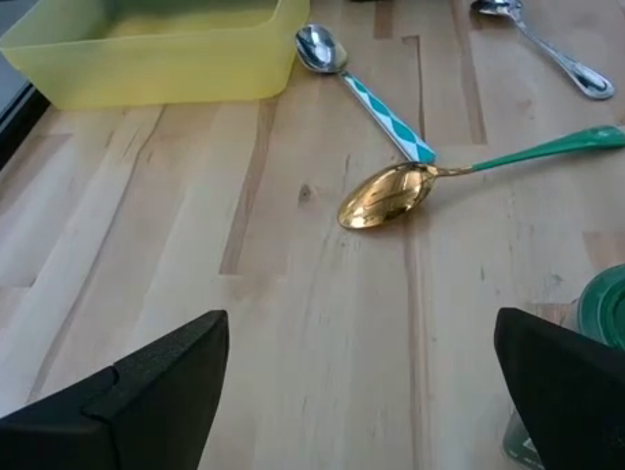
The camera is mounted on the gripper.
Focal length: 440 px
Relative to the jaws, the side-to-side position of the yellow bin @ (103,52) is 0.192 meters to the left.
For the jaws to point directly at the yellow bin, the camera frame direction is up.
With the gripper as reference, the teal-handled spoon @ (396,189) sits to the right.
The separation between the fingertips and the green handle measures 0.263 meters.
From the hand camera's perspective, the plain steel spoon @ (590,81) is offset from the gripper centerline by 0.062 meters up.
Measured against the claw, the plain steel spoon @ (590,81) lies right.
